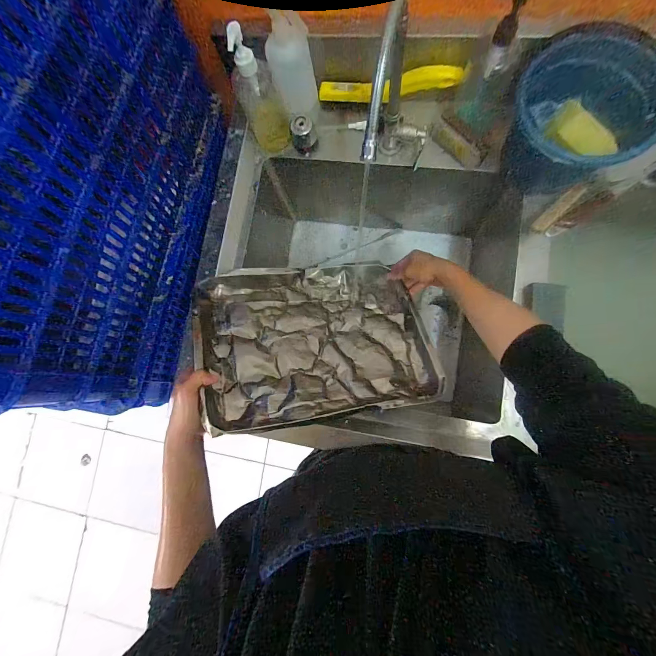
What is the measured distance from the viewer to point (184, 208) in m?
0.523

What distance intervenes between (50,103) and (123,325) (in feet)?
0.834

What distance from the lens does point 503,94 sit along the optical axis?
1.597 feet

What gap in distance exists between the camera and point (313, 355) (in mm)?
508

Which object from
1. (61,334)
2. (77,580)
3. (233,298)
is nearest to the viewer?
(61,334)

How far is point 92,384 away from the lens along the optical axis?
1.291 ft

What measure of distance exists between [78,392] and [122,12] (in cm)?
44.9

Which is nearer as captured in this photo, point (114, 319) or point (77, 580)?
point (114, 319)

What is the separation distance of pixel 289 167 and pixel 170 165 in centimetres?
33.4

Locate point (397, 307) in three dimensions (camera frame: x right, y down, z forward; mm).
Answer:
(135, -39, 582)

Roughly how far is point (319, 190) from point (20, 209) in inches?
24.57

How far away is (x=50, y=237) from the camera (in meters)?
0.307

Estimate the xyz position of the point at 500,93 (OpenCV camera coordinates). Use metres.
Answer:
(0.277, -0.377, 0.486)

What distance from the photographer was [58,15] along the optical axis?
28.0 centimetres

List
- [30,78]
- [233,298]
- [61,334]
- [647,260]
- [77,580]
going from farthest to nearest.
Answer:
[77,580] → [647,260] → [233,298] → [61,334] → [30,78]

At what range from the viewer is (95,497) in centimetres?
153.2

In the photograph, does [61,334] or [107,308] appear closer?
[61,334]

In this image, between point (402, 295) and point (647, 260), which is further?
point (647, 260)

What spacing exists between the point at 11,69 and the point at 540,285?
66.7 centimetres

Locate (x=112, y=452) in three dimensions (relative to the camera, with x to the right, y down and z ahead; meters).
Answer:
(-1.145, 0.663, 1.602)

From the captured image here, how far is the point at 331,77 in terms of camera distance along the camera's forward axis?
0.568m

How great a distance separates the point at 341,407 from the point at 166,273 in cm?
36.2

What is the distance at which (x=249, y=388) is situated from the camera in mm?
451
